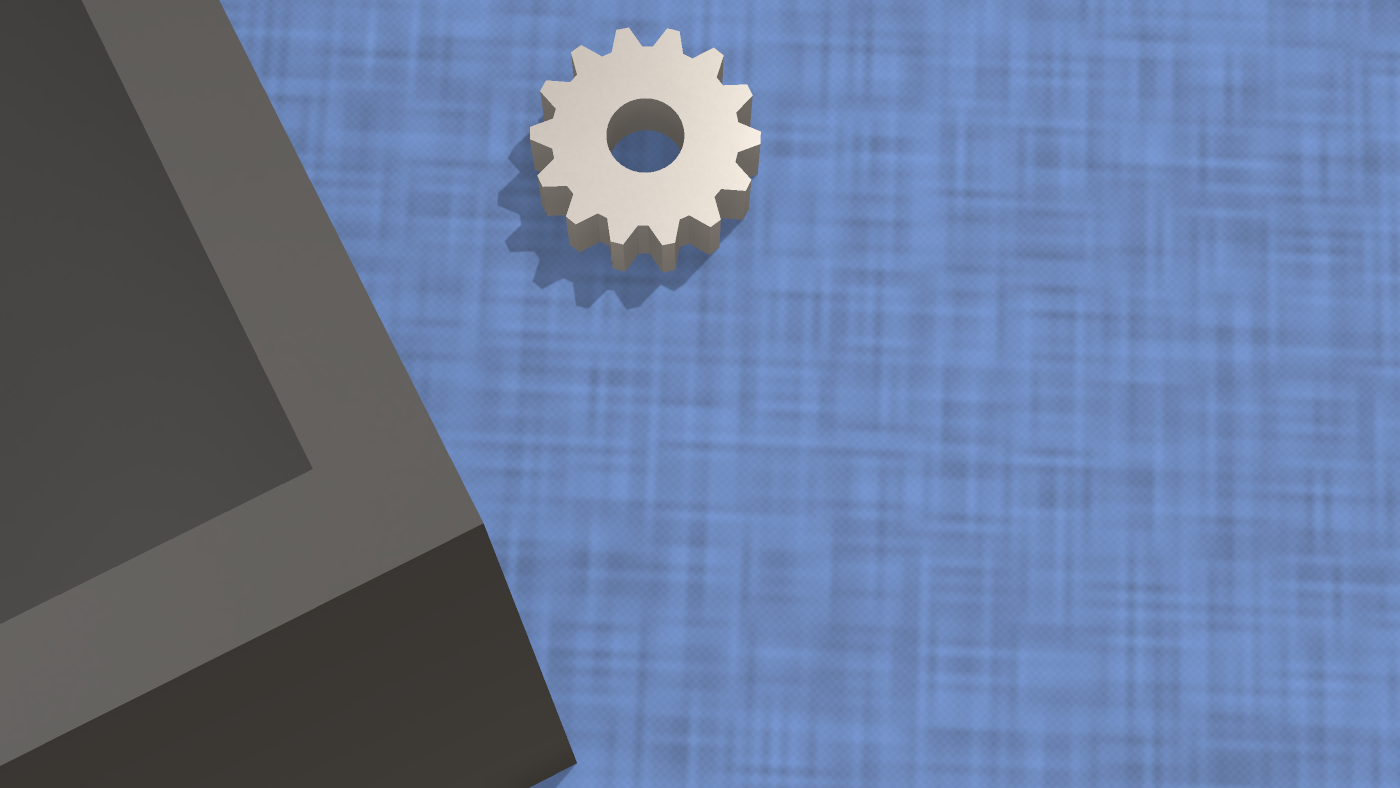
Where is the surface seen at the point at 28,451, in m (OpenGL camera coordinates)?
(-0.112, -0.010, -0.451)

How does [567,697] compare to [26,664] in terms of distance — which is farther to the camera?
[567,697]

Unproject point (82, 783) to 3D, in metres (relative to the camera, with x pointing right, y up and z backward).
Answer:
(-0.057, -0.036, -0.249)

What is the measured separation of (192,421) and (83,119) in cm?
5.7

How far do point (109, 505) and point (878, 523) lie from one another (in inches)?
5.03

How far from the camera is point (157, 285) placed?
0.458 meters

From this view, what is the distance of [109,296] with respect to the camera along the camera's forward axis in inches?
17.99

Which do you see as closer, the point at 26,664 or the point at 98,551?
the point at 26,664

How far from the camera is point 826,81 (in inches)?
18.50

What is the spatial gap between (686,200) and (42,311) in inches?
4.35

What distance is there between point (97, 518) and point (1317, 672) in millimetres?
203

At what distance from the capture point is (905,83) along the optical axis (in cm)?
47.0

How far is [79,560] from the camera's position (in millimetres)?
447

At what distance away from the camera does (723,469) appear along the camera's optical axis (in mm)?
454

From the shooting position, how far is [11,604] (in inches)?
17.52

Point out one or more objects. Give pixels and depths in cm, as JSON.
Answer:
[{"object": "gear", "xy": [626, 108], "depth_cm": 45.4}]

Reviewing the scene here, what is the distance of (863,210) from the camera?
0.465 meters
